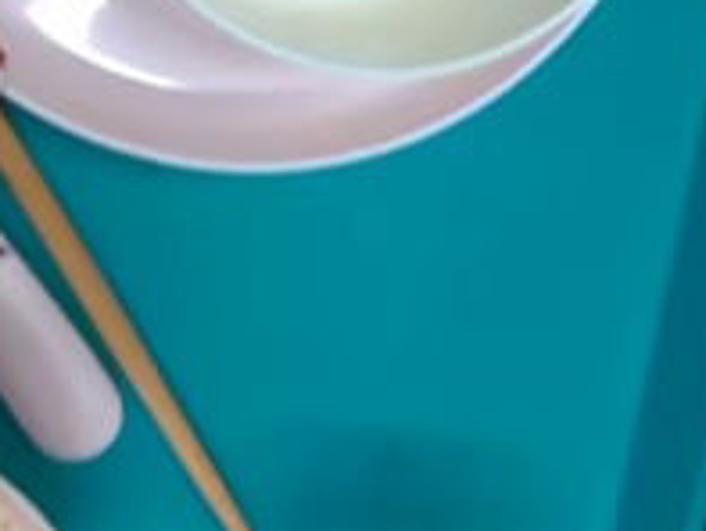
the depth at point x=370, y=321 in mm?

277 millimeters.

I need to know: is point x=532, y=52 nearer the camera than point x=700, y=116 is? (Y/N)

Y.

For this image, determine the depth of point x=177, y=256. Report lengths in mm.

Estimated at 258 millimeters.

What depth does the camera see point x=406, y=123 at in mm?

Close to 248 millimeters.

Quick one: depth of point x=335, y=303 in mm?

The depth is 273 millimeters.

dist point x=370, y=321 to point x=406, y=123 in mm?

roughly 52 millimeters

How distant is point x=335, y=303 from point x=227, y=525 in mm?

Estimated: 58 millimeters.

